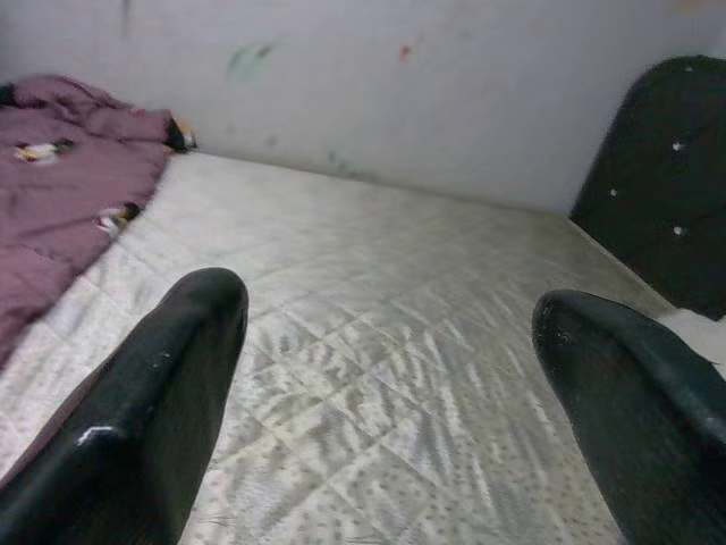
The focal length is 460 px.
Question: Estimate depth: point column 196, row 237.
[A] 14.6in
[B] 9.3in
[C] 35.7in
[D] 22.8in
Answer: C

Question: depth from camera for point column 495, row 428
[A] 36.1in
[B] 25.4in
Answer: B

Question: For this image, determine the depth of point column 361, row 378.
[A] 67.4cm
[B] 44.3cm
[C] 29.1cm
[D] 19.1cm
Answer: A

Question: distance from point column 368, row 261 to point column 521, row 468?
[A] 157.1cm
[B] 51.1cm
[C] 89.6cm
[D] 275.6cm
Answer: B

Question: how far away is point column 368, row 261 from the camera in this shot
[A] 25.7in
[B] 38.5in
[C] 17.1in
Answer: B

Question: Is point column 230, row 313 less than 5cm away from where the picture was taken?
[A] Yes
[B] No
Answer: B

